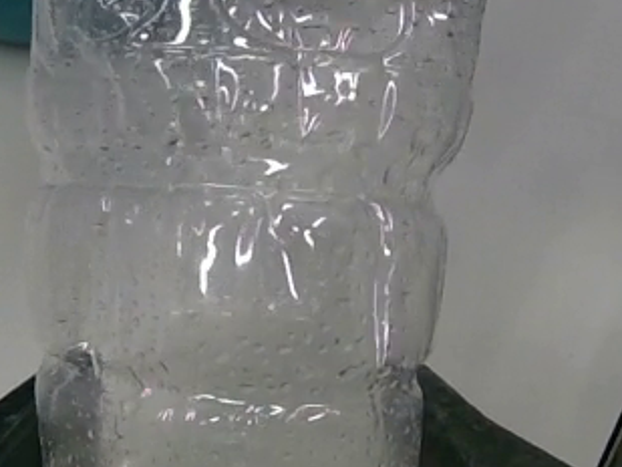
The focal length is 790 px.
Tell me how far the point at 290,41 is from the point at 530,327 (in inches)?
12.22

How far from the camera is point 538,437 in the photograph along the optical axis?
0.361 m

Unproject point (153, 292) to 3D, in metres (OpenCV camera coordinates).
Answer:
(-0.022, 0.008, 0.107)

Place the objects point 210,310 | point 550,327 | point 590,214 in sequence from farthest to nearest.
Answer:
point 590,214, point 550,327, point 210,310

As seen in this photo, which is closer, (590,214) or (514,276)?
(514,276)

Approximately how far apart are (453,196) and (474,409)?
1.007 ft

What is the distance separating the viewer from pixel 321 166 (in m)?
0.110

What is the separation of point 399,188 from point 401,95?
0.013m

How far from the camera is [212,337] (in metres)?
0.107

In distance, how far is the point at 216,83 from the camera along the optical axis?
0.353 ft

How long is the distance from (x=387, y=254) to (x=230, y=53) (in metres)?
0.035

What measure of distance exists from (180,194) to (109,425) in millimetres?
34

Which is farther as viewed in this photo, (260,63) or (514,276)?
(514,276)

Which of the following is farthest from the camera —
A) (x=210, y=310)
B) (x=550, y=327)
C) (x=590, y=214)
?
(x=590, y=214)

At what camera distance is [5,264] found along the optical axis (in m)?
0.335

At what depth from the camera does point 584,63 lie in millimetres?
489

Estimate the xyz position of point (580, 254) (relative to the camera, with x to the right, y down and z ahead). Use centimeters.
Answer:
(14.1, 1.2, 41.8)

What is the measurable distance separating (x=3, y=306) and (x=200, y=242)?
249 mm

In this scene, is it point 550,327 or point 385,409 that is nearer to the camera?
point 385,409

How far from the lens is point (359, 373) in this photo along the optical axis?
0.112 m

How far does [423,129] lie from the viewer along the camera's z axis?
0.114m

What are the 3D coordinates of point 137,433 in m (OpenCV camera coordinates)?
(-0.024, 0.028, 0.107)

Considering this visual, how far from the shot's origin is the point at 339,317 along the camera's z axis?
11.0cm
